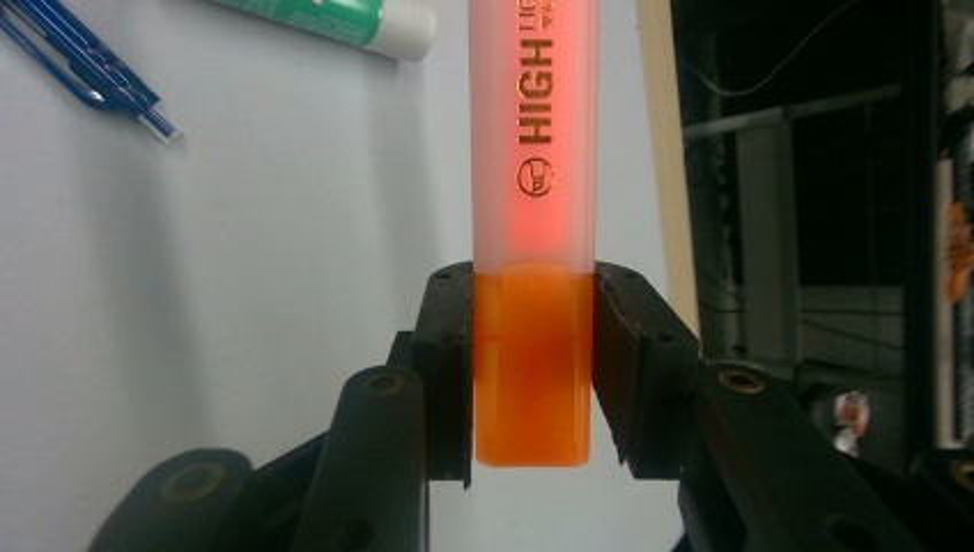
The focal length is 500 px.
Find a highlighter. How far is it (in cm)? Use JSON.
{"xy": [531, 35], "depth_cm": 7.6}
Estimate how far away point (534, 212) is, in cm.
8.1
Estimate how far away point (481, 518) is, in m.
0.249
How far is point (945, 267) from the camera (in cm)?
84.8
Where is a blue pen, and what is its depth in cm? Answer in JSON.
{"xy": [99, 79], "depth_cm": 13.9}
